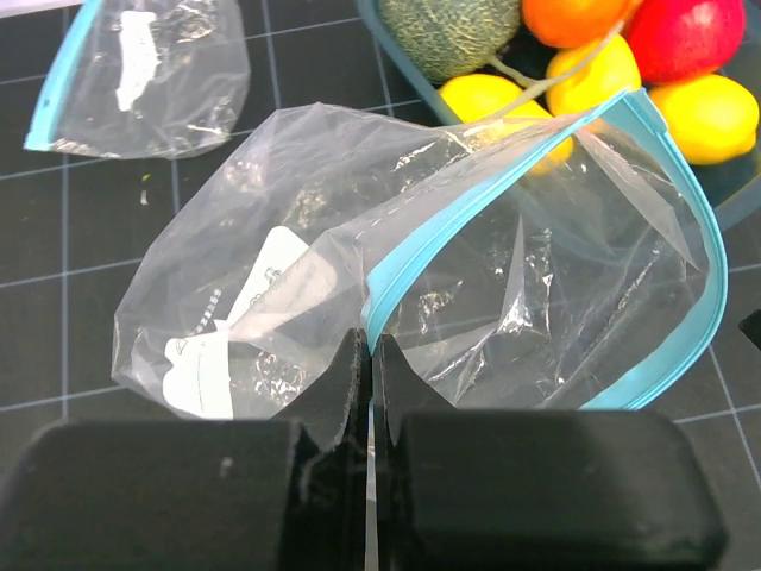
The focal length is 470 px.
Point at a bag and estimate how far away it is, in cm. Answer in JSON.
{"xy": [146, 80], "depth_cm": 44.0}
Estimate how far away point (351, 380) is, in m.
0.105
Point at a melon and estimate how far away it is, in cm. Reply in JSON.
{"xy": [450, 38], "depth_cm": 35.5}
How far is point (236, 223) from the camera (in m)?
0.340
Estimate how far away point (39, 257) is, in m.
0.411
